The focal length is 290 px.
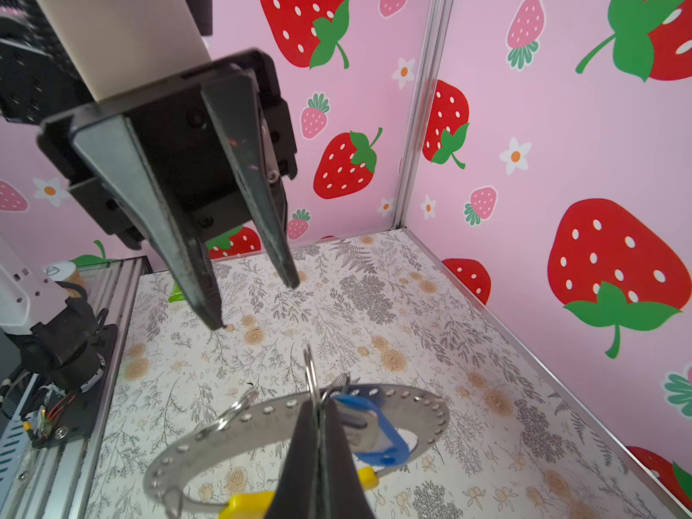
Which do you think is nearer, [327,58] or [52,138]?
[52,138]

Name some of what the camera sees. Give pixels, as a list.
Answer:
- keyring (268, 411)

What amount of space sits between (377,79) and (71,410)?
2.744 feet

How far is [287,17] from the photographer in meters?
0.556

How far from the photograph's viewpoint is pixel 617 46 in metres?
0.421

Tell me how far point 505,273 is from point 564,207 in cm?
16.5

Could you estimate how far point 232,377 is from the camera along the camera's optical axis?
485 mm

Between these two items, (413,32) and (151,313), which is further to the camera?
(413,32)

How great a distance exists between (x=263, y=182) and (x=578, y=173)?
0.562 m

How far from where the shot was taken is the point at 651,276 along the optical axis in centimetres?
43.3

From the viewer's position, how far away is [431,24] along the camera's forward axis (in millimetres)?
661

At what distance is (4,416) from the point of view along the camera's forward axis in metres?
0.395

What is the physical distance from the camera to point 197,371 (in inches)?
19.17

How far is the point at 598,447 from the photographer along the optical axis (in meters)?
0.468

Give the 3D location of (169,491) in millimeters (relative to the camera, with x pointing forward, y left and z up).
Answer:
(112, 71, -88)

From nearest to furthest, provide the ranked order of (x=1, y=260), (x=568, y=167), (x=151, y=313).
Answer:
(x=1, y=260) < (x=568, y=167) < (x=151, y=313)

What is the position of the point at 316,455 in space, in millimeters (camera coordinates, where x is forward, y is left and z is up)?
(71, 7, -45)

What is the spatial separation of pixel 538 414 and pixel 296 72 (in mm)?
743
